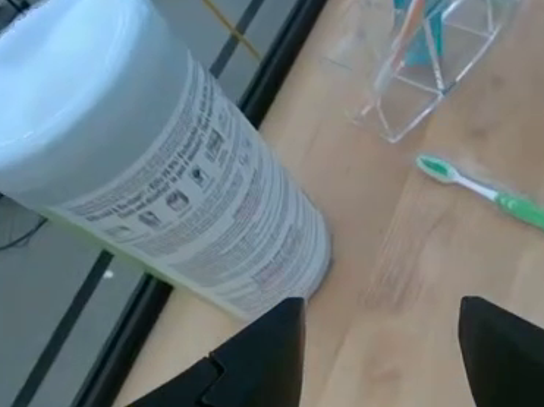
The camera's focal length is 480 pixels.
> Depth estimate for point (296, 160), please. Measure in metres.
It's roughly 0.412 m from the lens.
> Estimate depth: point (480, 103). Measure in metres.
Point (480, 103) sits about 0.355 m away.
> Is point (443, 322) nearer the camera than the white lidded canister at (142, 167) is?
no
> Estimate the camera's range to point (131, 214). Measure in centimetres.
Approximately 22.1 cm.
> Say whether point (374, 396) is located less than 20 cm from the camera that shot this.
no
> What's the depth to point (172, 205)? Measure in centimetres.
About 22.6 cm.
